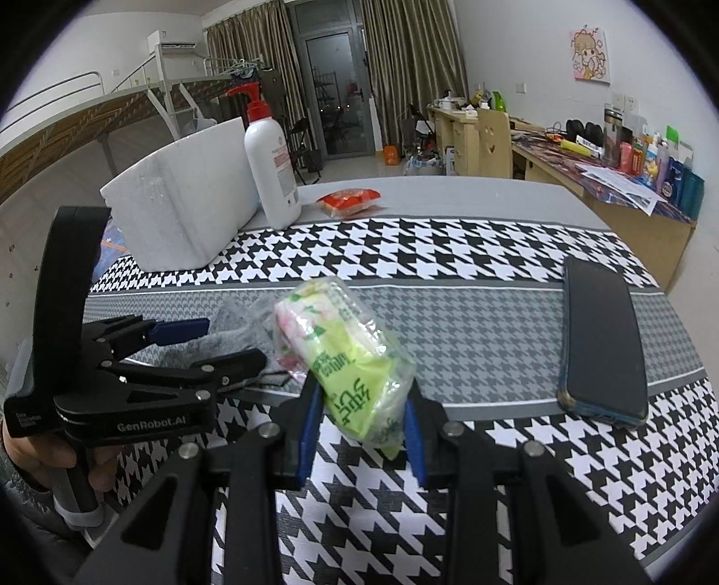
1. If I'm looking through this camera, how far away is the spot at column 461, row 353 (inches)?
About 6.6 inches
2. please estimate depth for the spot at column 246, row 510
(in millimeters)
About 44 millimeters
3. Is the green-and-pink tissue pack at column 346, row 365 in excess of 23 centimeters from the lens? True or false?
False
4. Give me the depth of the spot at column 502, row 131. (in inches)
About 27.6 inches
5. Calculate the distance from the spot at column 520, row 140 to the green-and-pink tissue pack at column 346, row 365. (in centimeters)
About 100.1 centimeters
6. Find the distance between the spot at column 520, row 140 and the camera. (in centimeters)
About 69.5 centimeters
